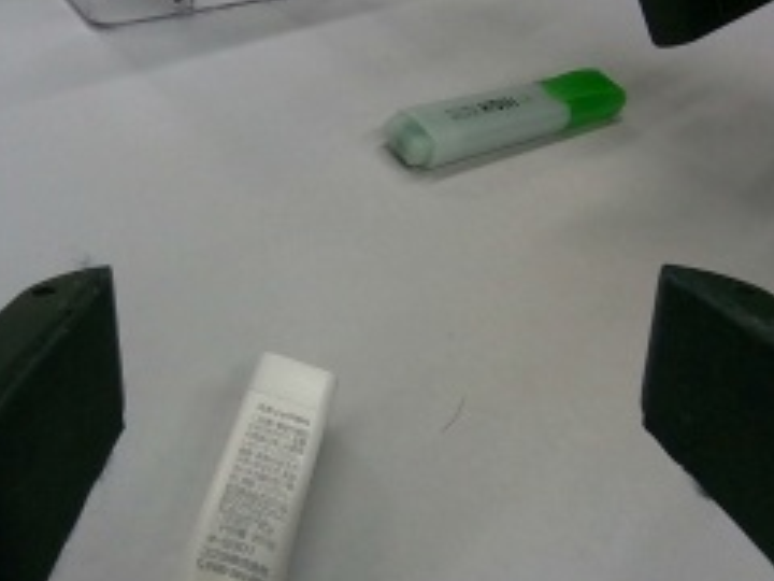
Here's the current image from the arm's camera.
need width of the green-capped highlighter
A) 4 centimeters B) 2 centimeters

B

